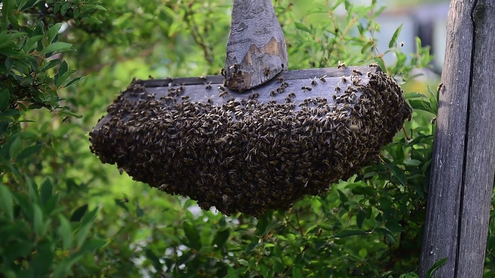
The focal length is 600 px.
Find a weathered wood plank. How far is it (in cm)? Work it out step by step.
Pixel: (265, 96)
Edge pixels: (95, 126), (380, 70)
Apparent span = √((380 − 95)² + (126 − 70)²) = 290 px
Physical span ≈ 42.4 cm
Distance = focal length × physical span / apparent span = 600 × 42.4 / 290 = 87.7 cm
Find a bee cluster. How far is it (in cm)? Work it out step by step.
Pixel: (248, 143)
Edge pixels: (93, 150), (402, 126)
Apparent span = √((402 − 93)² + (150 − 126)²) = 310 px
Physical span ≈ 43.5 cm
Distance = focal length × physical span / apparent span = 600 × 43.5 / 310 = 84.2 cm
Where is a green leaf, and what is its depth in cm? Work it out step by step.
Pixel: (85, 227)
Edge pixels: (75, 247), (96, 207)
Apparent span = √((96 − 75)² + (247 − 207)²) = 45 px
Physical span ≈ 4.8 cm
Distance = focal length × physical span / apparent span = 600 × 4.8 / 45 = 64.0 cm
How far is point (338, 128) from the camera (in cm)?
78.1
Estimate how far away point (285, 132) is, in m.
0.80
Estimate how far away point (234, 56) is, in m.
0.90
